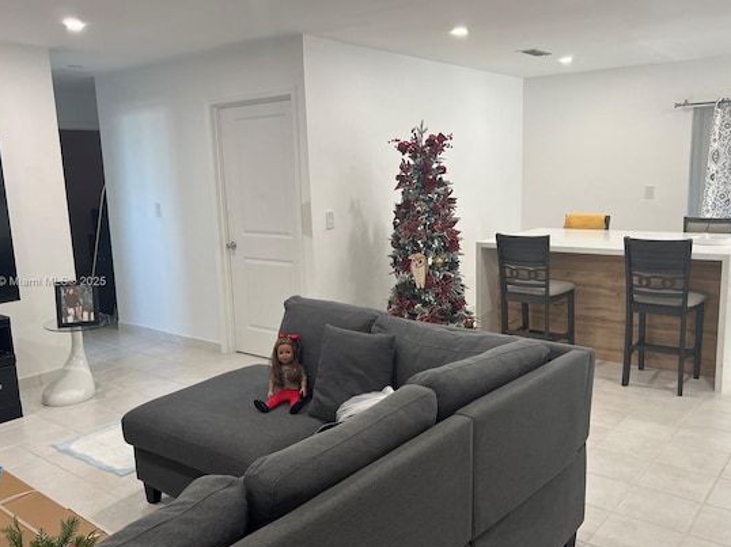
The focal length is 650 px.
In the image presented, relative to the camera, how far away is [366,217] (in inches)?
207

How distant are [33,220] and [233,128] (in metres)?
1.64

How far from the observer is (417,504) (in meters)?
1.65

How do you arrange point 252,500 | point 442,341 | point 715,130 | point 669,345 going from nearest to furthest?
point 252,500 < point 442,341 < point 669,345 < point 715,130

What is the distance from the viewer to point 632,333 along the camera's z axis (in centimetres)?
453

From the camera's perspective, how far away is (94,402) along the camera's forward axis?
446 centimetres

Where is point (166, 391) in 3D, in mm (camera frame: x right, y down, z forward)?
(-1423, 846, 4644)

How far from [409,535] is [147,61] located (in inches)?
194

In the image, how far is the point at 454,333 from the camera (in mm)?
2727

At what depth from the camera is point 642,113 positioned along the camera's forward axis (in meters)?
6.63

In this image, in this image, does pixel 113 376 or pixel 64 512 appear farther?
pixel 113 376

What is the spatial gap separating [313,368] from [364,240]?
2.39m

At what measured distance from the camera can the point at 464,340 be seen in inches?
104

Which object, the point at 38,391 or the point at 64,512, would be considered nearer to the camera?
the point at 64,512

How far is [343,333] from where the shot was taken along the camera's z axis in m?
2.83

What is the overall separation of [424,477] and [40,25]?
376 cm

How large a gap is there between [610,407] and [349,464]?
2938 millimetres

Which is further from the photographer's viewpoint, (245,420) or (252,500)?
(245,420)

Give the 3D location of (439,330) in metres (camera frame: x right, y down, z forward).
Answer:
(0.32, 0.24, 2.78)

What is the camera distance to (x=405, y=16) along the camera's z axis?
13.5ft

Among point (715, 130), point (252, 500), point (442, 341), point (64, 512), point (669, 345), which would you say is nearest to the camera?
point (252, 500)

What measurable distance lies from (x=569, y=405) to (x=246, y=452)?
120 centimetres

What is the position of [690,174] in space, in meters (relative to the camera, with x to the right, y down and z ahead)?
(3.21, -0.98, 6.43)
